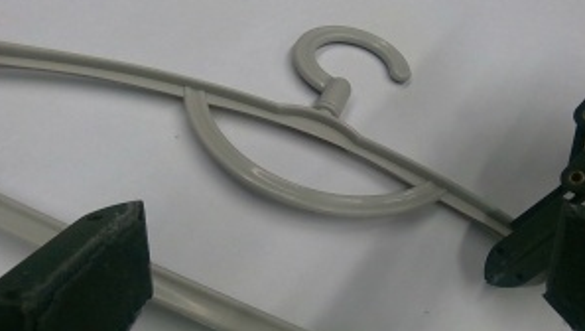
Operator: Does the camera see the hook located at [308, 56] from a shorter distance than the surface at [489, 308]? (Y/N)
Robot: N.
